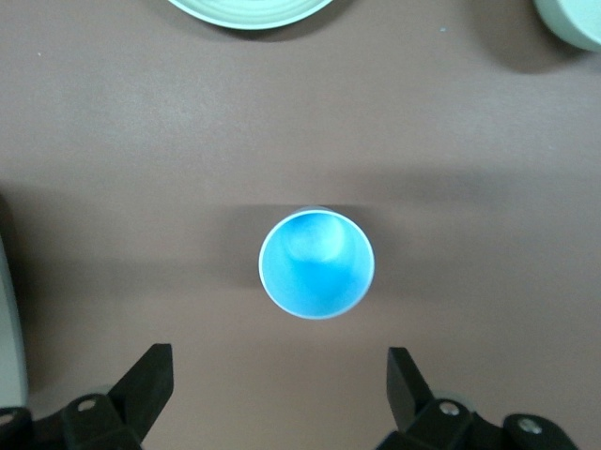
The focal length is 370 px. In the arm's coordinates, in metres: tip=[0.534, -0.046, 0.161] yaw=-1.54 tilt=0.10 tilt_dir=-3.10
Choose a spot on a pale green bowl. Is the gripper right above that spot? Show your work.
Pale green bowl: at (240, 14)
Spot straight below the gripper: (290, 275)
Error right in the picture ~ -0.034 m
Error up in the picture ~ 0.201 m
Picture right, in the arm's axes = (cos(yaw), sin(yaw)) = (cos(-1.54), sin(-1.54)) = (0.031, -1.000)
Picture up, in the arm's axes = (-sin(yaw), cos(yaw)) = (1.000, 0.031)
Move = error right * picture right + error up * picture up = -0.034 * (0.031, -1.000) + 0.201 * (1.000, 0.031) = (0.200, 0.040) m
New position = tip + move = (0.534, -0.046) + (0.200, 0.040) = (0.734, -0.006) m
Length of the move = sqrt(0.200**2 + 0.040**2) = 0.204 m
Lined up (within 0.02 m)? 0.204 >= 0.02, so no
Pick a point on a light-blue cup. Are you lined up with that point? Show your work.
Light-blue cup: at (315, 257)
Spot straight below the gripper: (290, 275)
Error right in the picture ~ 0.022 m
Error up in the picture ~ 0.005 m
Picture right, in the arm's axes = (cos(yaw), sin(yaw)) = (cos(-1.54), sin(-1.54)) = (0.031, -1.000)
Picture up, in the arm's axes = (-sin(yaw), cos(yaw)) = (1.000, 0.031)
Move = error right * picture right + error up * picture up = 0.022 * (0.031, -1.000) + 0.005 * (1.000, 0.031) = (0.006, -0.022) m
New position = tip + move = (0.534, -0.046) + (0.006, -0.022) = (0.540, -0.068) m
Length of the move = sqrt(0.006**2 + (-0.022)**2) = 0.023 m
Lined up (within 0.02 m)? 0.023 >= 0.02, so no
